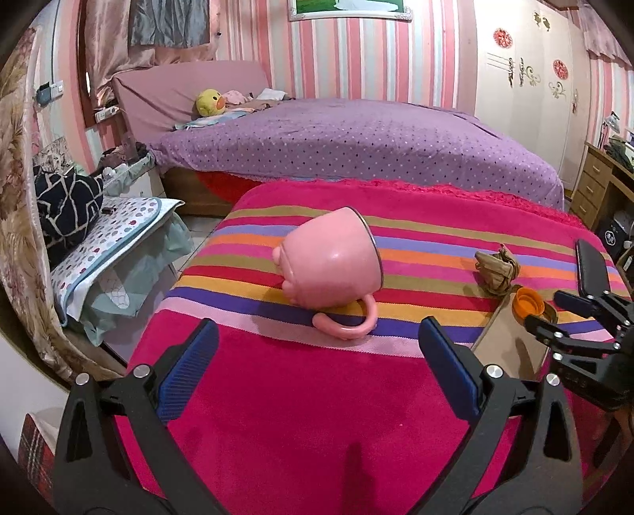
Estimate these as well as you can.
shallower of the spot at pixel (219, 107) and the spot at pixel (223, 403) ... spot at pixel (223, 403)
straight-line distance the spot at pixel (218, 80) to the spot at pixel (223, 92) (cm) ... 13.3
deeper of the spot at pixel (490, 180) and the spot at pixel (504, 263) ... spot at pixel (490, 180)
